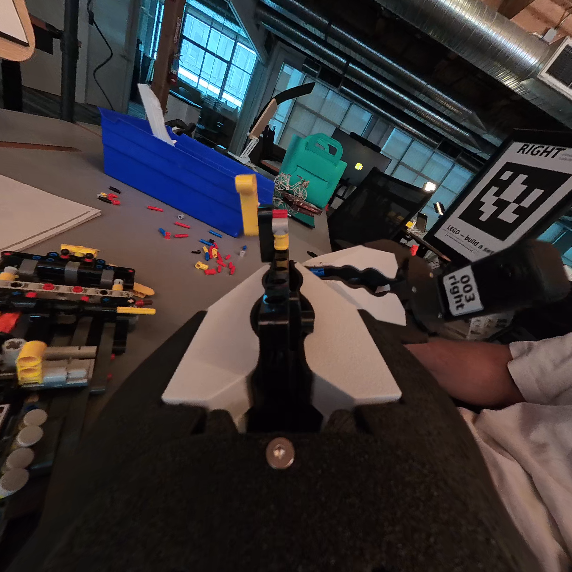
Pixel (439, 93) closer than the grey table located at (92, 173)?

No.

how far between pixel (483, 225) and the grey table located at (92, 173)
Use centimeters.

Around 83.2 cm.

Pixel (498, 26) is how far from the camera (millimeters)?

Around 2392 mm.

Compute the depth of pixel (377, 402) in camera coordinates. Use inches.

Around 2.5 in.

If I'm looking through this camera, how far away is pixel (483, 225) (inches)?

Around 23.0 in.

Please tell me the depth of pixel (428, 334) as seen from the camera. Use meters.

Around 0.215 m.

